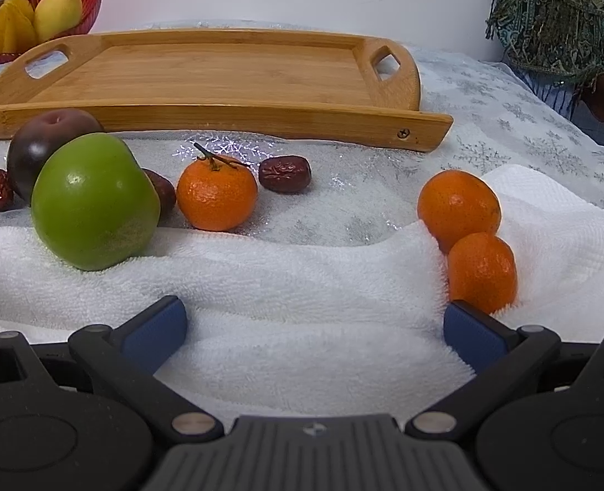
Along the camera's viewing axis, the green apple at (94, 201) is 143 millimetres out.
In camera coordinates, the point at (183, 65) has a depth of 359 millimetres.
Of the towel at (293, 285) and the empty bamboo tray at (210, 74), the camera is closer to the towel.
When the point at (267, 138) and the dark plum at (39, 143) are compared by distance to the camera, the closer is the dark plum at (39, 143).
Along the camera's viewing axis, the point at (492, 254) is 154 millimetres out.
